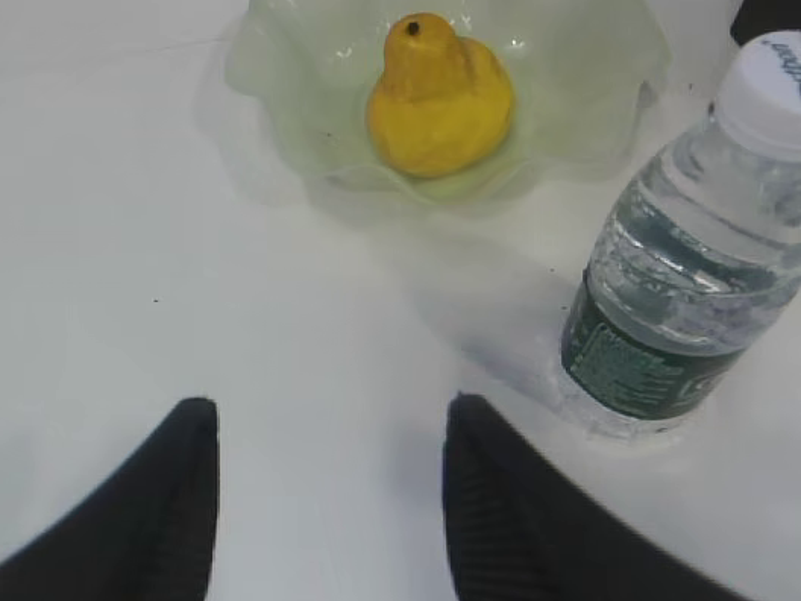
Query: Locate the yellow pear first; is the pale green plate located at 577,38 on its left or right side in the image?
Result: Right
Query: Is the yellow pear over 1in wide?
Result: Yes
